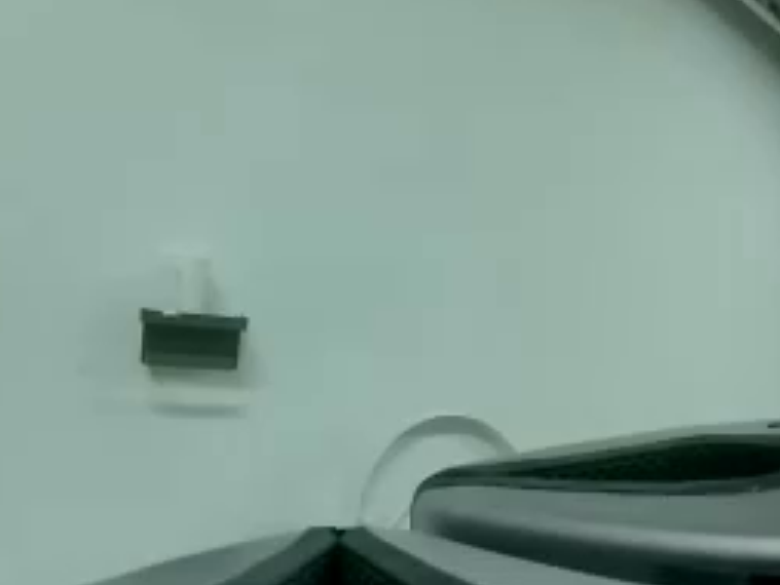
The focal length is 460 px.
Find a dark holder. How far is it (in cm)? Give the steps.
Pixel: (171, 337)
Opposite edges: (143, 338), (238, 338)
Size in pixels = 238 - 143 = 95 px
True size ≈ 16.9 cm
Distance = focal length × true size / size in pixels = 460 × 16.9 / 95 = 81.8 cm
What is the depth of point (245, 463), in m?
0.847
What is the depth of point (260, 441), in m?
0.855
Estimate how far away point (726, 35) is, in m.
1.394
